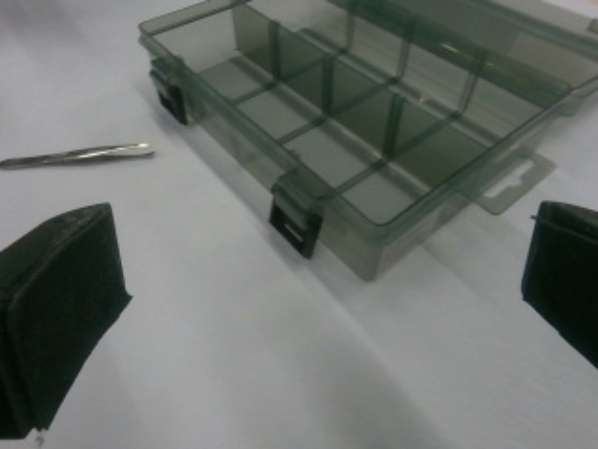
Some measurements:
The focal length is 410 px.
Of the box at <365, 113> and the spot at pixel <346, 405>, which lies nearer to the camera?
spot at pixel <346, 405>

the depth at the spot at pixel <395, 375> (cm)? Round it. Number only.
15

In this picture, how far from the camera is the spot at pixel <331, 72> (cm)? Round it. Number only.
22

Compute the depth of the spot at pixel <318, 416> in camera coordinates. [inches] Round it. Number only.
6

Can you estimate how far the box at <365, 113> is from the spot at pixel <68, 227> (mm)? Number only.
168

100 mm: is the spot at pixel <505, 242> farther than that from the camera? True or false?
True.

